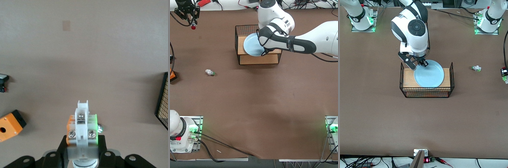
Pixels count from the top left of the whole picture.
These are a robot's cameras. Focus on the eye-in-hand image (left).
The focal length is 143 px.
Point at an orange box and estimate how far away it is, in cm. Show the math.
Position in the image: (7, 126)
Endpoints: (2, 117), (13, 136)
Span in the image = √((13 - 2)² + (136 - 117)²) = 22 px
Real span ≈ 7.5 cm
Distance = focal length · real span / span in the image = 143 · 7.5 / 22 = 48.8 cm
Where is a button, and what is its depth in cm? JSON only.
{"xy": [82, 128], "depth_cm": 13.1}
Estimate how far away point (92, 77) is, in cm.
47.4
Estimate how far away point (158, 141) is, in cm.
54.0
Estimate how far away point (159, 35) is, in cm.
42.8
